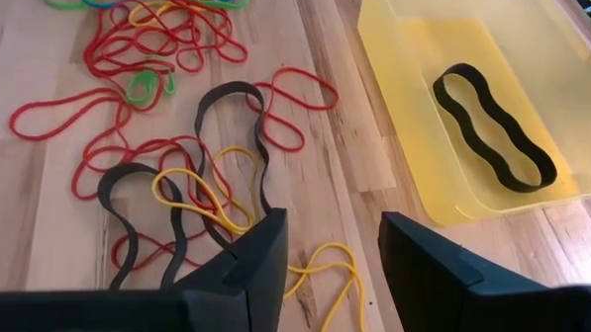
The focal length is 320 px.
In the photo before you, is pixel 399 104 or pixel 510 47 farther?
pixel 510 47

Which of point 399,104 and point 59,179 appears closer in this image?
point 59,179

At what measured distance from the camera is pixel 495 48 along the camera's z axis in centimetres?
35.8

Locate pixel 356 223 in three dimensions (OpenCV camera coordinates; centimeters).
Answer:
(4.7, 4.4, 24.5)

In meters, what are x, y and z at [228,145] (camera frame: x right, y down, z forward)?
(-0.054, -0.016, 0.260)

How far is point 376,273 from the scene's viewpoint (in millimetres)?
230

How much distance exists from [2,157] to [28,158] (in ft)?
0.05

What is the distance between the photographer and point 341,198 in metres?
0.25

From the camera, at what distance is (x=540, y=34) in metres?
0.33

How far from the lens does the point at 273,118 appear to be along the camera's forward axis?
0.904 feet

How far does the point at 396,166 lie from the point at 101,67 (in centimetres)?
26.4

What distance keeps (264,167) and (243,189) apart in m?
0.03

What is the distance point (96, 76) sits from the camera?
270 mm

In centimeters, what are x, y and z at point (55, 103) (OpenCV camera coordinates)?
(-18.7, -4.9, 25.4)

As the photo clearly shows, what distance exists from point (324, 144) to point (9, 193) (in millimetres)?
226

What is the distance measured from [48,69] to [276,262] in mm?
290

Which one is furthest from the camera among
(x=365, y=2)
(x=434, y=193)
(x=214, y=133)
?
(x=365, y=2)

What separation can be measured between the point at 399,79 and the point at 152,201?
0.21 metres

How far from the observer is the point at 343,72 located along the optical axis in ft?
1.02

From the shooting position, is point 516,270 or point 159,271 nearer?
point 159,271

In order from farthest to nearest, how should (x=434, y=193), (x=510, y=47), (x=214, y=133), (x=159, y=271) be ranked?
1. (x=510, y=47)
2. (x=214, y=133)
3. (x=434, y=193)
4. (x=159, y=271)

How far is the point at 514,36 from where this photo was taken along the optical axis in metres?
0.35

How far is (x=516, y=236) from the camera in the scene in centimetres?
25.8
